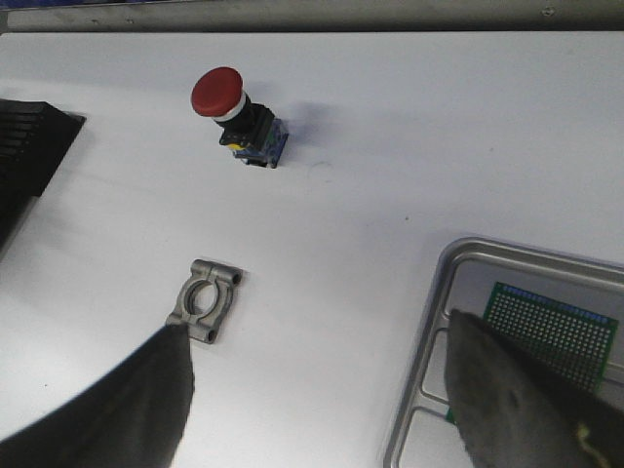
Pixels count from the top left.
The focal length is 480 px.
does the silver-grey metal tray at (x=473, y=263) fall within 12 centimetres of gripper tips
No.
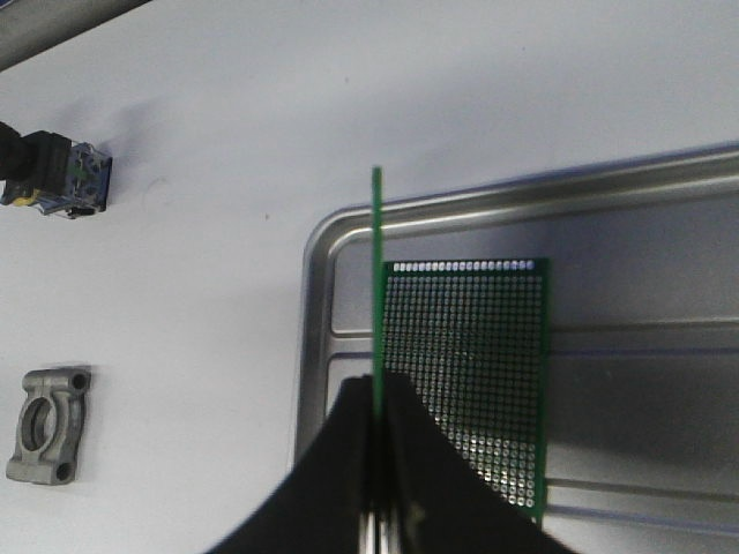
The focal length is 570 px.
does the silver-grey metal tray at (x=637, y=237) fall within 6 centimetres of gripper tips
No.
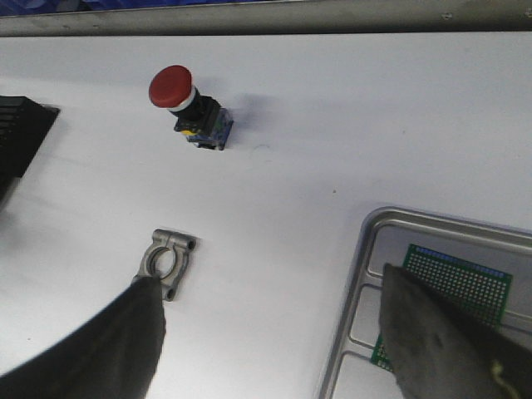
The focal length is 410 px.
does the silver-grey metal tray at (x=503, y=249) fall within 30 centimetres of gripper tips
Yes.
